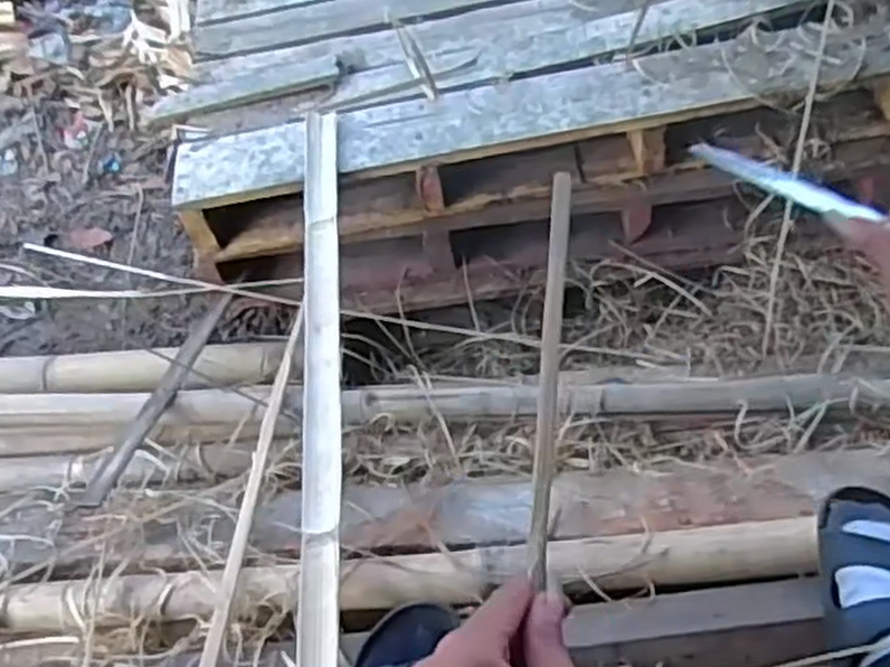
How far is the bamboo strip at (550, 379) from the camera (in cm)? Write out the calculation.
Edge pixels: (563, 172), (534, 583)
Physical size: about 21.0 cm
Apparent size = sqrt((563 - 534)^2 + (583 - 172)^2) = 412 px
Focal length: about 860 px
Distance = focal length * physical size / apparent size = 860 * 21.0 / 412 = 43.8 cm
